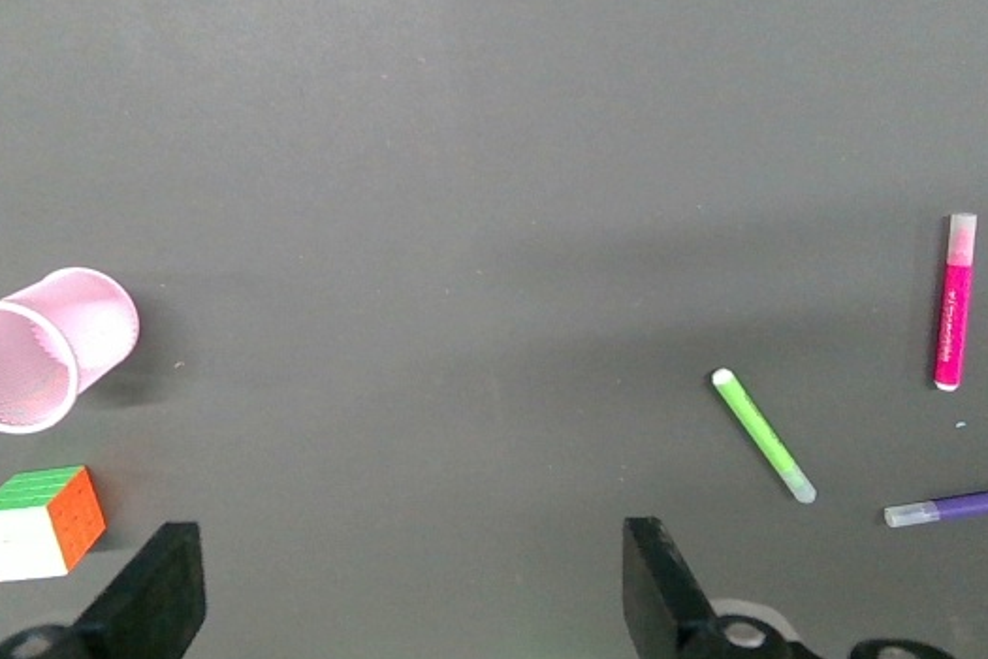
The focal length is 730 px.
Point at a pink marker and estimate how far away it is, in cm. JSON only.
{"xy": [958, 266], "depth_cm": 50.6}
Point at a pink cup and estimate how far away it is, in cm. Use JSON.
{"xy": [14, 358], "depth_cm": 50.5}
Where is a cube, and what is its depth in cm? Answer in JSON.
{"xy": [38, 520], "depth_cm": 53.4}
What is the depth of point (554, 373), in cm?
55.0
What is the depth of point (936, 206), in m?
0.505
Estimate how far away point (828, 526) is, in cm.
57.9
